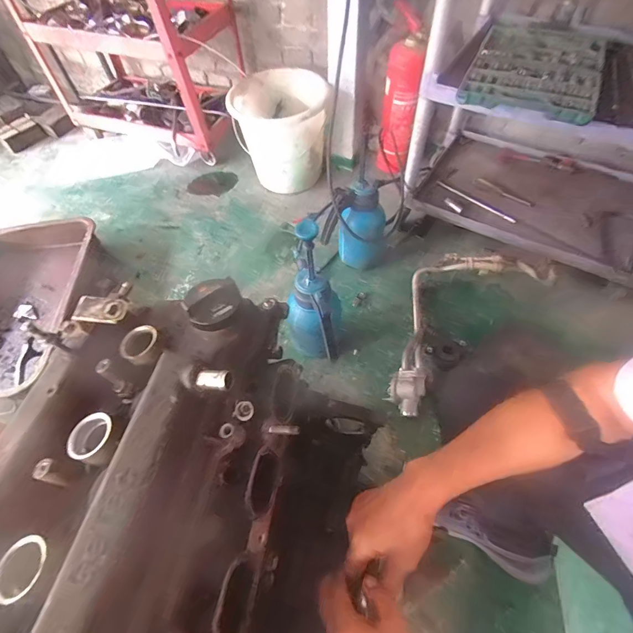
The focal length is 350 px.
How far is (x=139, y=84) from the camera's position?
1536 millimetres

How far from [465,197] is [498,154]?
260mm

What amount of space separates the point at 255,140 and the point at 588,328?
1.25 m

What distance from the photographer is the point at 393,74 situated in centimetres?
108.6

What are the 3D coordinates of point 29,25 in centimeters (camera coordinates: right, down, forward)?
(-99.6, -101.0, 122.2)

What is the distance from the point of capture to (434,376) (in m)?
0.90

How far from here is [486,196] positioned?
3.611 ft

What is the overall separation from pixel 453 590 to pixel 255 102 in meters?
1.49

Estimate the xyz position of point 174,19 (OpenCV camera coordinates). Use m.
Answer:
(-0.465, -0.970, 1.149)

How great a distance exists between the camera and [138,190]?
136.2 centimetres

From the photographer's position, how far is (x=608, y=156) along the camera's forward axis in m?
1.07

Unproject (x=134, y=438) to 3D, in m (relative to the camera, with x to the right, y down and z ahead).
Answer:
(-0.133, 0.090, 0.258)

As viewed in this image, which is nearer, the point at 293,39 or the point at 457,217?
the point at 457,217

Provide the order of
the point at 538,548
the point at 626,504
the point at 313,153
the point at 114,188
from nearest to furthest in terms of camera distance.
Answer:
the point at 626,504
the point at 538,548
the point at 313,153
the point at 114,188

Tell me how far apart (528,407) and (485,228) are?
2.662ft

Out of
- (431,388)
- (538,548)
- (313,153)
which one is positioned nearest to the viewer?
(538,548)

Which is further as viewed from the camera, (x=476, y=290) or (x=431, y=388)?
(x=476, y=290)

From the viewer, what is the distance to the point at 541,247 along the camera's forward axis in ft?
3.25

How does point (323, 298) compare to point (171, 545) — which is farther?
point (323, 298)

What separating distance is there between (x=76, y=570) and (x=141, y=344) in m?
0.17

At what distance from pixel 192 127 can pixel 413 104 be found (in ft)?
2.52

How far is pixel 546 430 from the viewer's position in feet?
1.20

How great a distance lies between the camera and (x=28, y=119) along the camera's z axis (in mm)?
1458
